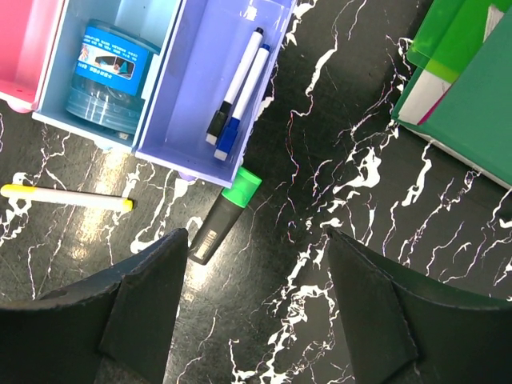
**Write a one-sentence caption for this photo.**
Pens and colorful plastic bins sit on a black, white-veined surface in front of a gripper.

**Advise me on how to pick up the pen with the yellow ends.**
Grip it gently around the middle.

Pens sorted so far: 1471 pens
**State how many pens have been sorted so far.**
So far, 1471 pens have been sorted.

**Planning a pinch grasp: is the green-capped dark marker near (222,218) narrower than the 5 cm finger gap?**
Yes.

**distance camera the green-capped dark marker near (222,218)
No need to be exact. Tell me briefly.**
30 cm.

**Would you say the purple plastic bin near (192,64) or the round blue tub near (108,76) is farther from the camera? Answer in a sentence.**
That would be the purple plastic bin.

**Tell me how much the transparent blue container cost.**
Can't tell from the photo.

